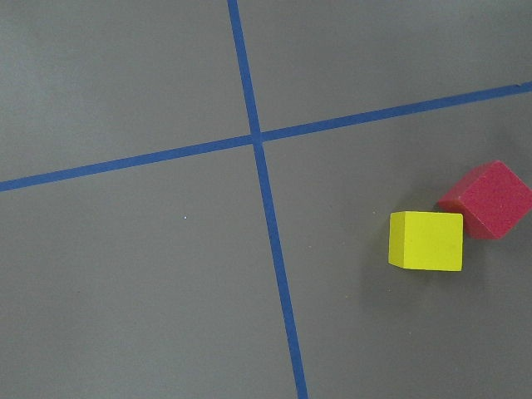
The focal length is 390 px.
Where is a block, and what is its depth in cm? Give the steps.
Position in the image: (426, 238)
Opposite edges: (389, 239), (462, 242)
Size in pixels = √((462 − 389)² + (242 − 239)²) = 73 px
Physical size ≈ 6.5 cm
Distance from the camera = focal length × physical size / size in pixels = 390 × 6.5 / 73 = 34.7 cm
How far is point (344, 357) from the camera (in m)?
0.377
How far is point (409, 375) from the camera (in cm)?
37.3
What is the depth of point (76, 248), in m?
0.398
